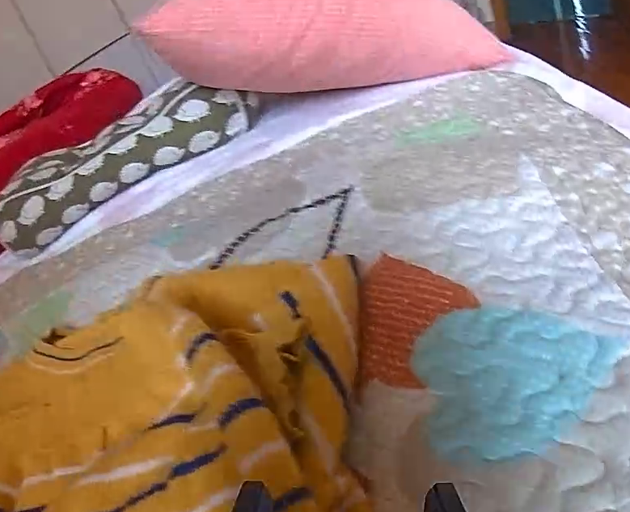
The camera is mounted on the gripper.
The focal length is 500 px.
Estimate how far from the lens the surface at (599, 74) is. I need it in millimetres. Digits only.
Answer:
1839
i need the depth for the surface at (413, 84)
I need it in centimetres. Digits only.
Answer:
57
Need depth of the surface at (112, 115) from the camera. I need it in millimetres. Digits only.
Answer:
1201
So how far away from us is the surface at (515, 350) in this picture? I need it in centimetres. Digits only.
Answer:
21
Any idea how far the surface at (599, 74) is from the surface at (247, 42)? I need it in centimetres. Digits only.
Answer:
199
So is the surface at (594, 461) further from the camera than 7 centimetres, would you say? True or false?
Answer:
true
